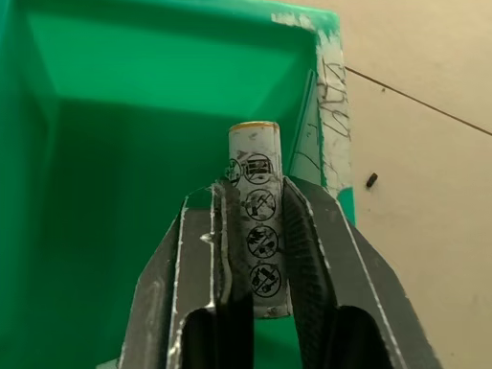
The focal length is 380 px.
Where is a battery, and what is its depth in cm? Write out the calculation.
Pixel: (254, 167)
Endpoints: (252, 121), (262, 317)
Size in pixels = √((262 − 252)² + (317 − 121)²) = 196 px
Real size ≈ 4.7 cm
Depth = focal length × real size ÷ size in pixels = 380 × 4.7 ÷ 196 = 9.1 cm
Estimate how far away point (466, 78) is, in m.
0.23
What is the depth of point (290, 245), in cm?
8.3
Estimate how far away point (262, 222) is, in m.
0.09
